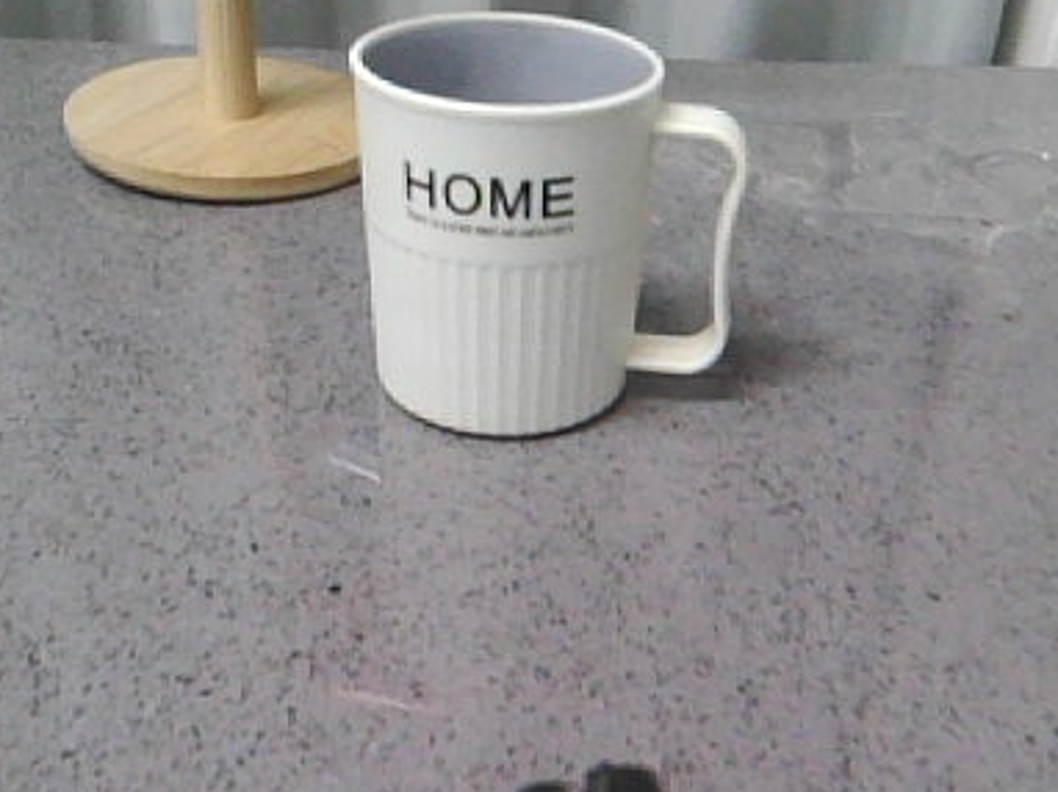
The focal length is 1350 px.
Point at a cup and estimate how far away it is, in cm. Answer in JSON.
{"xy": [510, 126], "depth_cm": 31.2}
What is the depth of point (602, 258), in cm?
34.7
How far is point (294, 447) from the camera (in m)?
0.365
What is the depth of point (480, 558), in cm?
32.9
